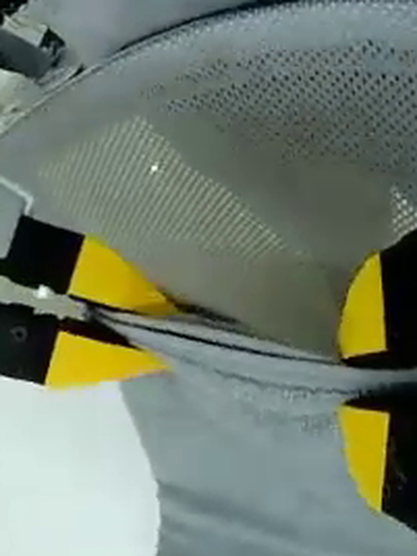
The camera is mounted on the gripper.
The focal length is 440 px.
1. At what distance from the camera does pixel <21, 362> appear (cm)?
14.1 centimeters
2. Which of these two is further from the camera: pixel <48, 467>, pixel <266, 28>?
Pixel <48, 467>
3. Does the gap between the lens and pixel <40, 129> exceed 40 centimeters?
No
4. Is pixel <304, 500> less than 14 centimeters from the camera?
No
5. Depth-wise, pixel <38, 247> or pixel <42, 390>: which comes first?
Pixel <38, 247>
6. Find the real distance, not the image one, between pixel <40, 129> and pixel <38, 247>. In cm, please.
13.0 centimeters
